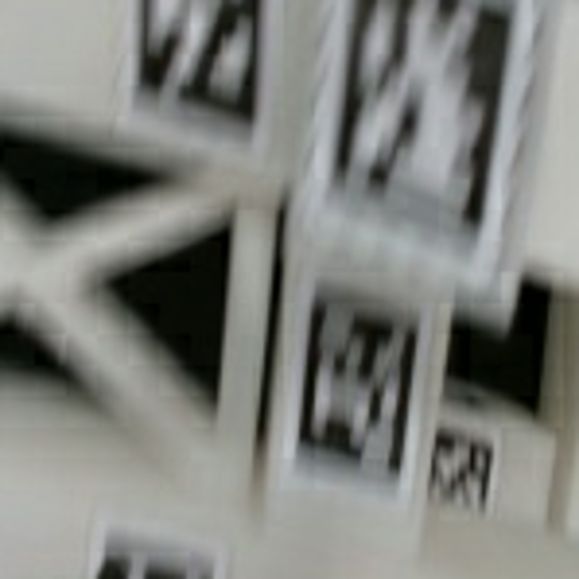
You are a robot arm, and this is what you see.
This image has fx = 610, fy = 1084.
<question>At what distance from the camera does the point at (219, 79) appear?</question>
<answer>10.6 centimeters</answer>
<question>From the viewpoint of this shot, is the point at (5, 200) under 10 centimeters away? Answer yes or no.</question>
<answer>No</answer>
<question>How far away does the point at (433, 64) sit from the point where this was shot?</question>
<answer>7.6 centimeters</answer>
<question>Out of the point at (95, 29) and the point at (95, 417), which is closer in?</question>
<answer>The point at (95, 29)</answer>
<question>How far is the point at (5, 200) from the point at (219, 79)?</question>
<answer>13.3 centimeters</answer>
